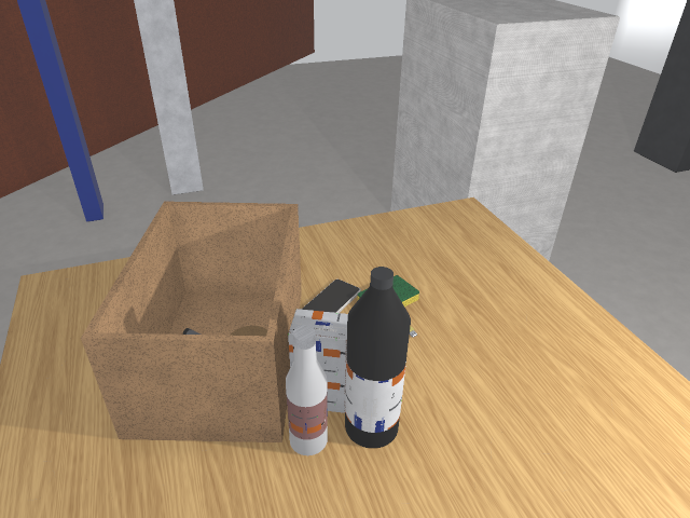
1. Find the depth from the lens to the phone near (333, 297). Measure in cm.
111.5
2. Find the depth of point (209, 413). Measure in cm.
79.1
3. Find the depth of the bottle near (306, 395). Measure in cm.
73.1
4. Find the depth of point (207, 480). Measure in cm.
77.4
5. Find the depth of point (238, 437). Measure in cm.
82.3
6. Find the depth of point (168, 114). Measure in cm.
268.8
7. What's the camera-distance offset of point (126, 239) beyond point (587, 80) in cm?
65.2
